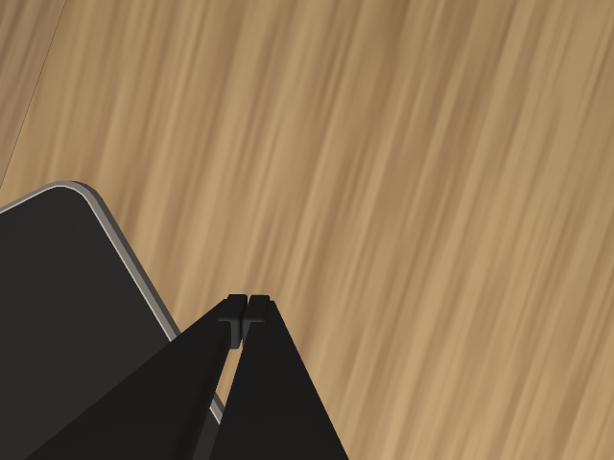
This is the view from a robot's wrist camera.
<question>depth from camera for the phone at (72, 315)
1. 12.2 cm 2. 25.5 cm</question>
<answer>1</answer>
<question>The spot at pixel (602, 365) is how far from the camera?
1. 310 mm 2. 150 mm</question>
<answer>2</answer>
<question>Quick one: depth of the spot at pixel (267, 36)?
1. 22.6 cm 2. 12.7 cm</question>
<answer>2</answer>
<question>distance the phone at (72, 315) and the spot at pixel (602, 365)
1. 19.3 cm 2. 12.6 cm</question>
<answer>1</answer>
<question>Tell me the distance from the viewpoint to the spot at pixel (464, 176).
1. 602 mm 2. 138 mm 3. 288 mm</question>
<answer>2</answer>
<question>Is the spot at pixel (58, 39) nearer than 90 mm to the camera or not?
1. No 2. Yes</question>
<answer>1</answer>
